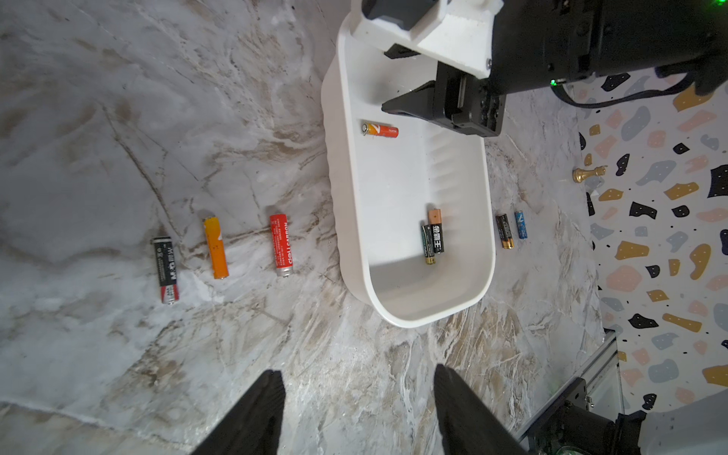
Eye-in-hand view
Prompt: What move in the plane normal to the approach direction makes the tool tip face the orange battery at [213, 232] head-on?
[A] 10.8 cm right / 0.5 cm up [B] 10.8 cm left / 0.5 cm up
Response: B

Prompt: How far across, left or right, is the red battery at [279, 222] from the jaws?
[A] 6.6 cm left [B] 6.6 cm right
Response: A

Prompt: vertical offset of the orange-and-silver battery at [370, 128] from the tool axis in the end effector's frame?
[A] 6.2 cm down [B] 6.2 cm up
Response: B

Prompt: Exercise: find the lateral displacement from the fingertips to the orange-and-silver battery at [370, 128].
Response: 1.1 cm right

